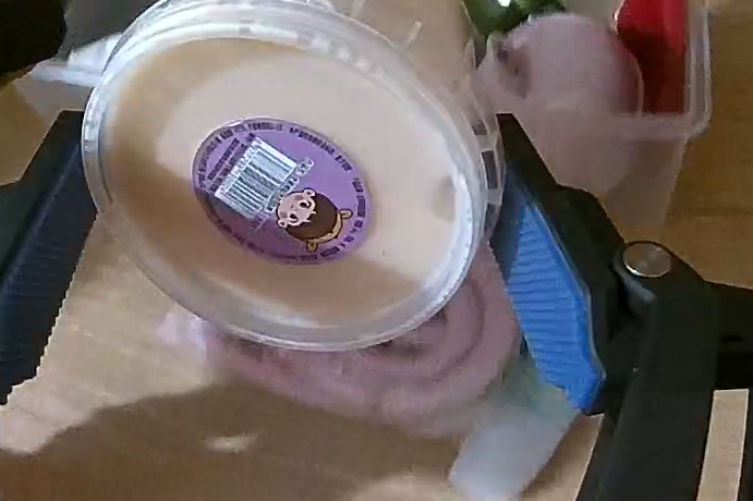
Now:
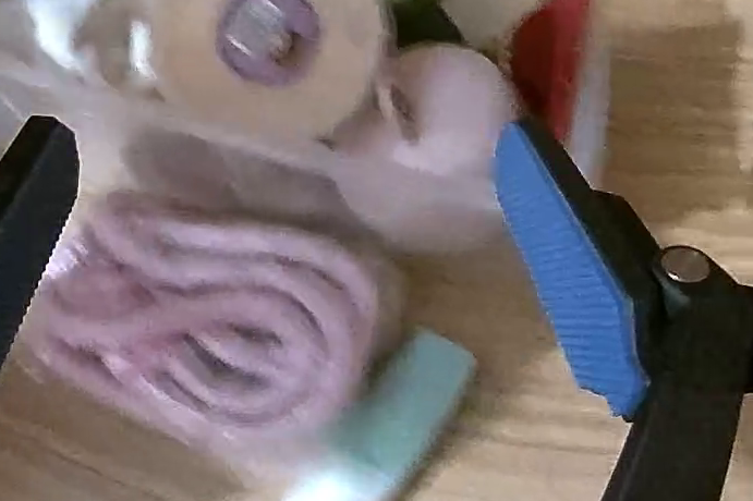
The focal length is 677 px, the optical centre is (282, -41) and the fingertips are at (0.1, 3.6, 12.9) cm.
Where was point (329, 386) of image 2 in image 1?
[490, 340]
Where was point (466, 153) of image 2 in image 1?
[587, 114]
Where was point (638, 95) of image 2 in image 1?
[744, 52]
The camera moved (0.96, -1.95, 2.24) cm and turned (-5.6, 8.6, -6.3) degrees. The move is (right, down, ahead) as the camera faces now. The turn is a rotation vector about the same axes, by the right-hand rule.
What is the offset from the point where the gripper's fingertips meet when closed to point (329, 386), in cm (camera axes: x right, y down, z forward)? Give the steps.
Match in image 1: (490, 340)
Lens distortion: significant, but it mostly cancels in the depth
With the camera's turn undone = (490, 340) rotated by (5.6, -8.6, 6.3) degrees = (340, 261)
Parallax in y = 261 - 386 = -125 px
Pixels from centre = 261 - (-41) = 302 px
Depth = (focal length · move down - pixels from centre · move ahead) / parallax = (677 · (-1.95) - 302 · 2.24) / (-125) = (-1320.15 - 676.48) / (-125) = -1996.63 / (-125) = 16.0 cm
Right of the camera ≈ 1.3 cm
Down from the camera ≈ 11.8 cm
From the fingertips = (right, down, depth) - fingertips = (1.3, 11.8, 16.0) - (0.1, 3.6, 12.9) = (1.2, 8.2, 3.1) cm
Between the fingers? no
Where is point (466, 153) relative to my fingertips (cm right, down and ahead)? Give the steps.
Match in image 1: (587, 114)
Lens distortion: significant, but it mostly cancels in the depth
With the camera's turn undone = (587, 114) rotated by (5.6, -8.6, 6.3) degrees = (454, 64)
Parallax in y = 64 - 153 = -89 px
Pixels from centre = 64 - (-41) = 105 px
Depth = (focal length · move down - pixels from centre · move ahead) / parallax = (677 · (-1.95) - 105 · 2.24) / (-89) = (-1320.15 - 235.2) / (-89) = -1555.35 / (-89) = 17.5 cm
Right of the camera ≈ 5.0 cm
Down from the camera ≈ 5.3 cm
From the fingertips = (right, down, depth) - fingertips = (5.0, 5.3, 17.5) - (0.1, 3.6, 12.9) = (4.9, 1.7, 4.6) cm
Between the fingers? no
